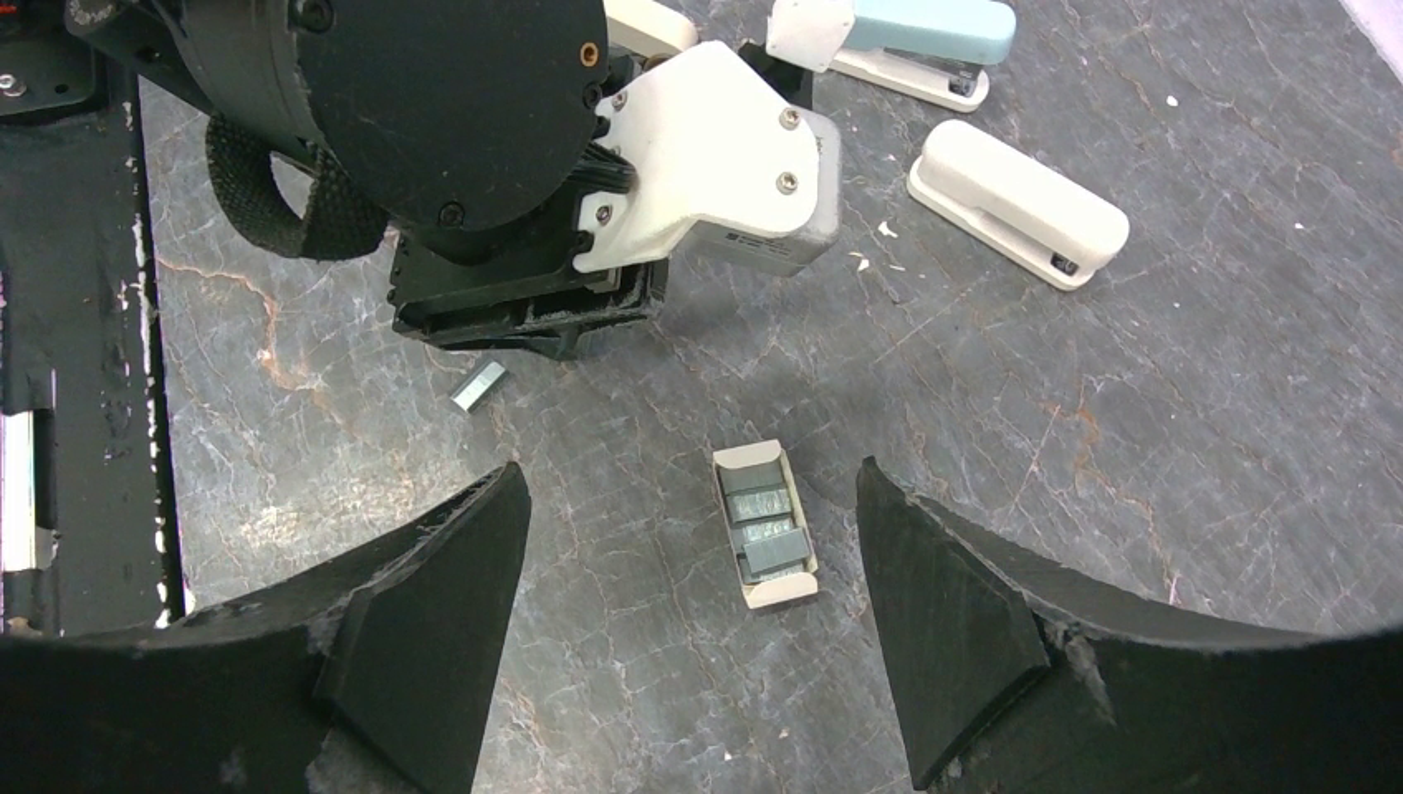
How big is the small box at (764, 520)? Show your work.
Real size: about 6.6 cm
Endpoints: (746, 445), (785, 600)
Size in the image = sqrt((785 - 746)^2 + (600 - 445)^2) = 160 px
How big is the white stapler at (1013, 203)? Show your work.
Real size: about 10.2 cm
Endpoints: (924, 150), (1108, 260)
Size in the image = sqrt((1108 - 924)^2 + (260 - 150)^2) = 214 px
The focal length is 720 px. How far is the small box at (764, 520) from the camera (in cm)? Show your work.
Depth = focal length * real size / size in the image = 720 * 6.6 / 160 = 29.7 cm
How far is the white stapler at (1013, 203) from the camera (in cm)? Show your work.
Depth = focal length * real size / size in the image = 720 * 10.2 / 214 = 34.3 cm
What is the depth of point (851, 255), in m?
0.363
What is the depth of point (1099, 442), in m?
0.338
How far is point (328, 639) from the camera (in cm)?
7.0
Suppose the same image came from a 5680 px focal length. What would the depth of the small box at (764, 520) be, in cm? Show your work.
Depth = focal length * real size / size in the image = 5680 * 6.6 / 160 = 234.3 cm
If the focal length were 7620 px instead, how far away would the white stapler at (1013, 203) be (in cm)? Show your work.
Depth = focal length * real size / size in the image = 7620 * 10.2 / 214 = 363.2 cm
